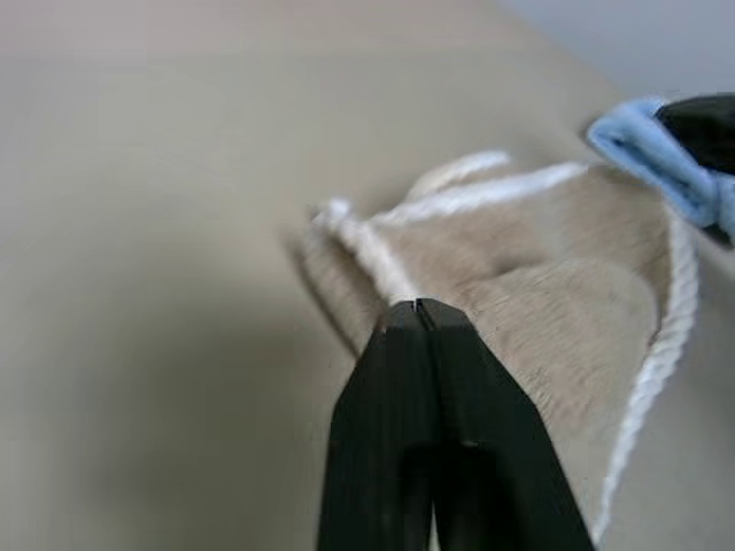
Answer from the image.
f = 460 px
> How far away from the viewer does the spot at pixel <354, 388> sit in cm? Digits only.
6.8
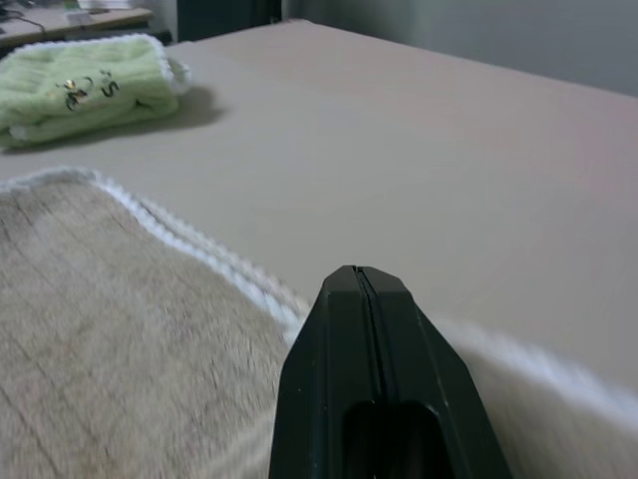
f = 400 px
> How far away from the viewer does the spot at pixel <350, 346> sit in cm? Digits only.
6.4
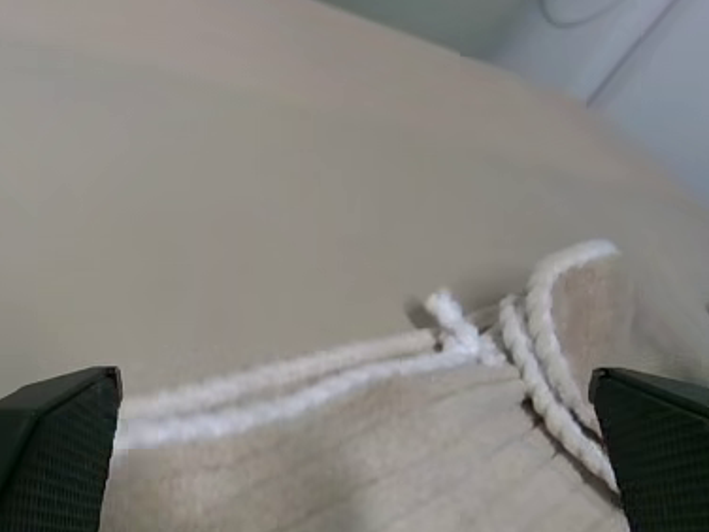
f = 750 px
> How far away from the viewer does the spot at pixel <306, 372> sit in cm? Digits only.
21.1
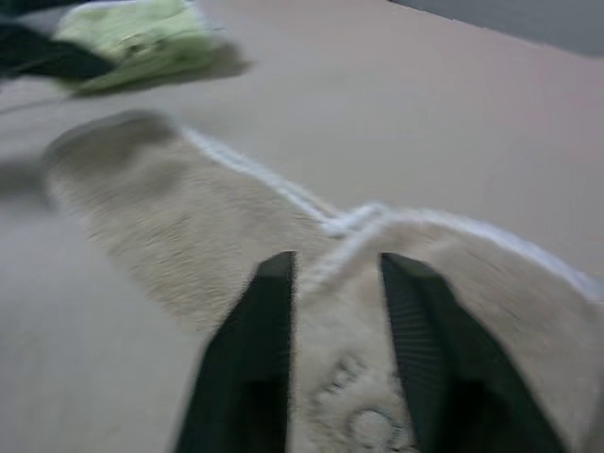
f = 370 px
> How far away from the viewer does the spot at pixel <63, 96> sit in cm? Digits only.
38.0
